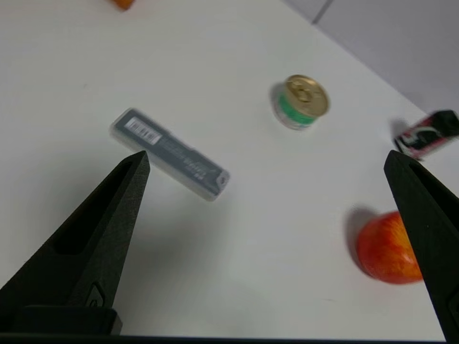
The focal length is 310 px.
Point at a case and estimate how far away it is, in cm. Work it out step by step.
Pixel: (169, 153)
Opposite edges: (117, 118), (223, 190)
Size in pixels = √((223 - 117)² + (190 - 118)²) = 128 px
True size ≈ 12.7 cm
Depth = focal length · true size / size in pixels = 310 · 12.7 / 128 = 30.8 cm
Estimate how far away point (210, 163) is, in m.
0.32
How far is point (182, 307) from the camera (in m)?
0.27
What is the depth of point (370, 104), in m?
0.48
